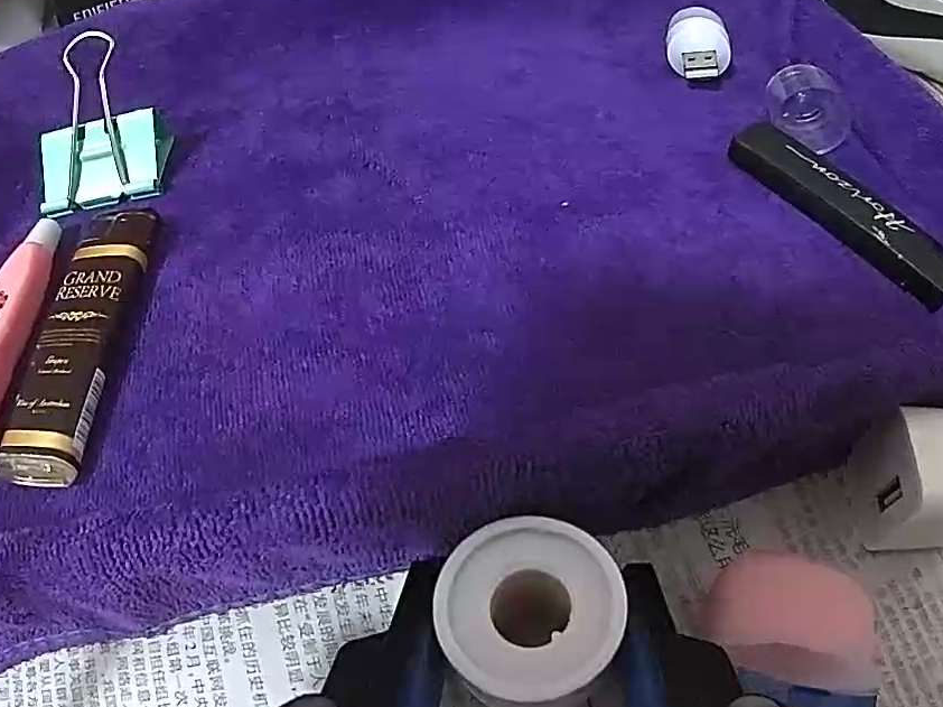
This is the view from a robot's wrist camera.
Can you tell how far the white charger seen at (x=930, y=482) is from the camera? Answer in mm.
~118 millimeters
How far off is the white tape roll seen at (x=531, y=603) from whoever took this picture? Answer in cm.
~10.7 centimeters
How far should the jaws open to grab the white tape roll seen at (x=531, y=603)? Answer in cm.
~2.8 centimeters
